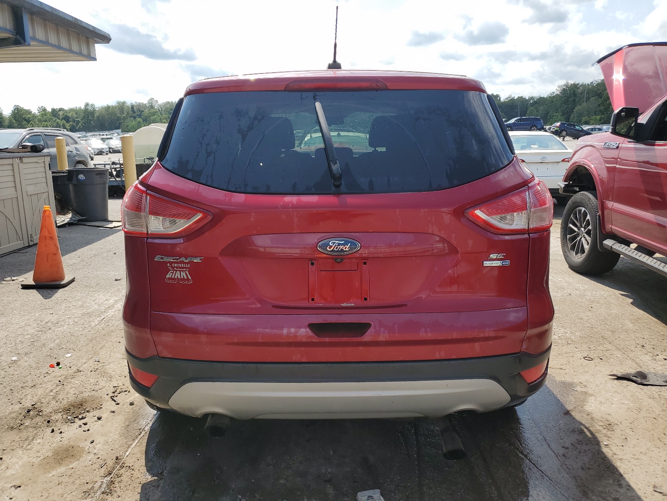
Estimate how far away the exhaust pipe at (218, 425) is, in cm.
190.3
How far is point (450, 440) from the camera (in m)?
1.79
